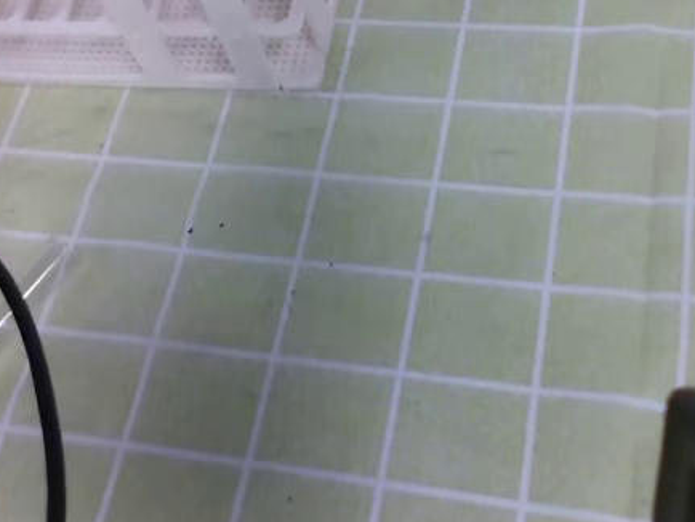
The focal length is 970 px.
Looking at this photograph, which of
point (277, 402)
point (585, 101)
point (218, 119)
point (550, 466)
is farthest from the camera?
point (218, 119)

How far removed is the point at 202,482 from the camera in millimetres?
343

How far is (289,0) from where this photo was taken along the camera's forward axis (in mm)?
384

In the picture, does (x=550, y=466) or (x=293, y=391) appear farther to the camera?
(x=293, y=391)

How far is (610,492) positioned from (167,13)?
24.0 centimetres

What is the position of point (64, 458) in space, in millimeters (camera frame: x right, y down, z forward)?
(-102, 72, 356)

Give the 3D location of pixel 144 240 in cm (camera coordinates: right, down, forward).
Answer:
(-8.2, -0.8, 39.3)

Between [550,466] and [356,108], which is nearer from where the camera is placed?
[550,466]

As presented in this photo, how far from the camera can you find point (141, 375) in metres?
0.37

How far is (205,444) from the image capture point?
0.35 metres

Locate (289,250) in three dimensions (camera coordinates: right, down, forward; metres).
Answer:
(-0.023, -0.004, 0.380)

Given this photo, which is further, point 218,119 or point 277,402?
point 218,119

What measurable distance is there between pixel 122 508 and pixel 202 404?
4.5cm

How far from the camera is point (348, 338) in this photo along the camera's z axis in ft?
1.18

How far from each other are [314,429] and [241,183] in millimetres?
111

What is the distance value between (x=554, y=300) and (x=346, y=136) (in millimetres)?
111

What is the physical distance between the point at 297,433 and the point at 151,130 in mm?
153

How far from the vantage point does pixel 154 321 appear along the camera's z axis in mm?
376

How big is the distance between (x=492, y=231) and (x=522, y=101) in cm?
6.0

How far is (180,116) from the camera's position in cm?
41.9

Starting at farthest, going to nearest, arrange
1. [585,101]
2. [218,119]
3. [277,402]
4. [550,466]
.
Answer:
[218,119], [585,101], [277,402], [550,466]

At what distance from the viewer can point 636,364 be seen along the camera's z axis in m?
0.34

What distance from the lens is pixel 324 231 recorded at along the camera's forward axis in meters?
0.38
